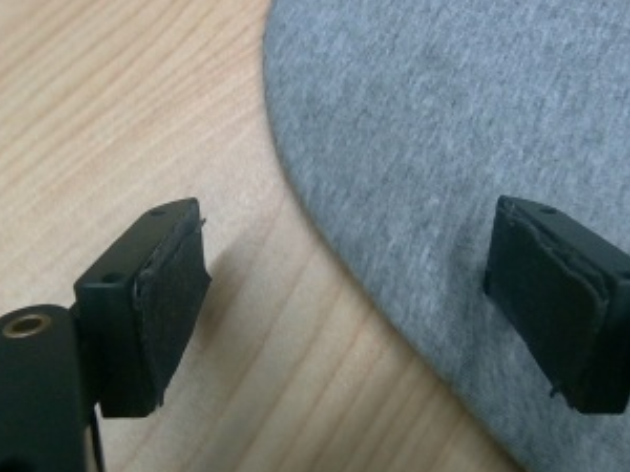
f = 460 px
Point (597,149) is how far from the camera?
Estimated at 12.0cm.
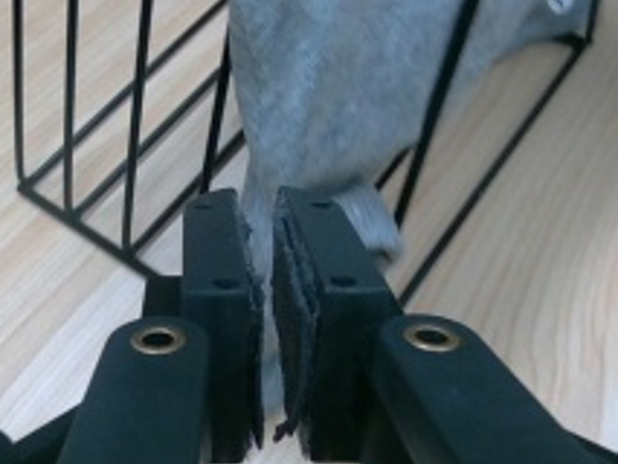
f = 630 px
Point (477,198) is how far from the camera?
Estimated at 25.2cm.
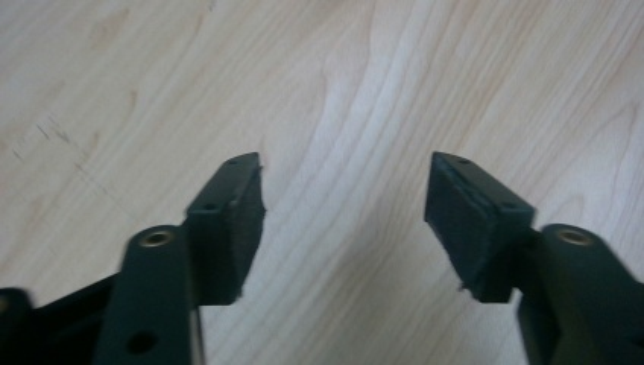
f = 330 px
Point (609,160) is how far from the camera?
Estimated at 13.3cm.
